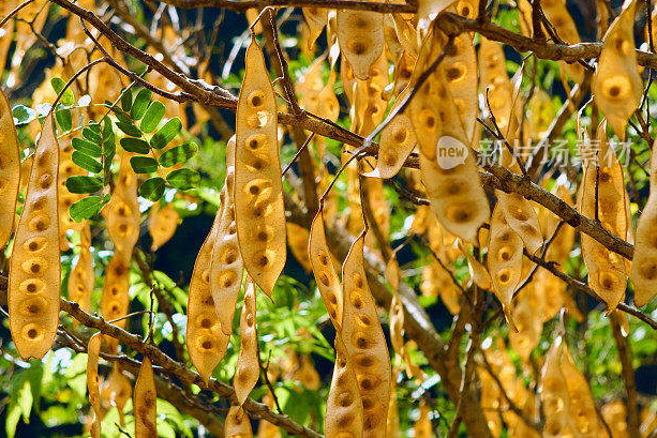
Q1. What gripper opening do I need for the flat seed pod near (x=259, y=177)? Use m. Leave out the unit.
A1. 0.031

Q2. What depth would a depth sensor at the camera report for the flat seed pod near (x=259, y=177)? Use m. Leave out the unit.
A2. 0.820

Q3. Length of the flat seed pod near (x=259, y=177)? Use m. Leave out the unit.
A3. 0.175

